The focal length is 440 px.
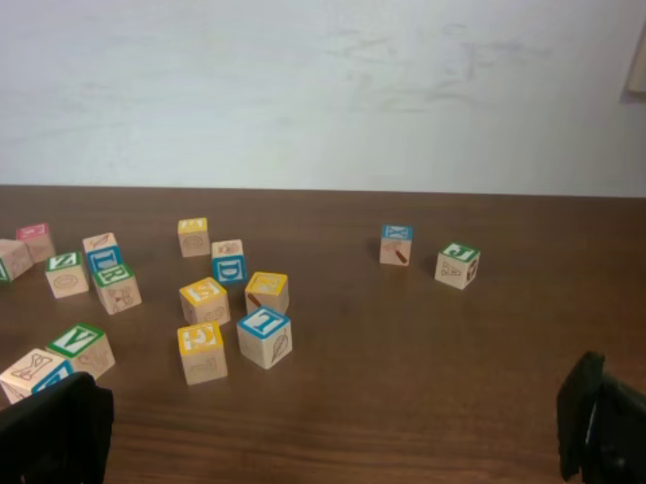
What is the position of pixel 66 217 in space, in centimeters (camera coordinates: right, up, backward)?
(-33.6, 3.3, -56.1)

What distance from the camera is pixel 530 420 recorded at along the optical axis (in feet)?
0.96

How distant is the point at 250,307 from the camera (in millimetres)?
378

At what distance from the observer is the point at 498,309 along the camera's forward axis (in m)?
0.40

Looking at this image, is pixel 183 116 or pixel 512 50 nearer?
pixel 512 50

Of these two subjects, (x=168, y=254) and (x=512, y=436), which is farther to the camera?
(x=168, y=254)

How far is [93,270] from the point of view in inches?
16.85

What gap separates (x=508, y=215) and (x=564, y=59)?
0.20 meters

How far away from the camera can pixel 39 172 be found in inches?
25.40

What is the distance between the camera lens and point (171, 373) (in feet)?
1.07

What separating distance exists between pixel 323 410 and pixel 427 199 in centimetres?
37.9

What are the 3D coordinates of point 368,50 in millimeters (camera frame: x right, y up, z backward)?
(55, 235, -533)

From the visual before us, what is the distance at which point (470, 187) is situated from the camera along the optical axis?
616 millimetres

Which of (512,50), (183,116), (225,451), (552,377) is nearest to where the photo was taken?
(225,451)

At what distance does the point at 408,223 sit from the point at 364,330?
20.7cm

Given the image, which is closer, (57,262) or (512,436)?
(512,436)

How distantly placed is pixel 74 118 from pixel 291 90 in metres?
0.31

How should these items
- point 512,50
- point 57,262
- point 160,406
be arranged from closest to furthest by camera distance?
point 160,406 → point 57,262 → point 512,50

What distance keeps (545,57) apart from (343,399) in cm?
47.1

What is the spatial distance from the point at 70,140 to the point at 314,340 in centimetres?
49.5

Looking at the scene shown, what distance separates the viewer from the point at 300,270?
17.71 inches

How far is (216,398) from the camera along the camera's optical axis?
1.009 ft

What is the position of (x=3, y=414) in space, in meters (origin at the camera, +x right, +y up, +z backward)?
(-0.052, -0.028, -0.069)
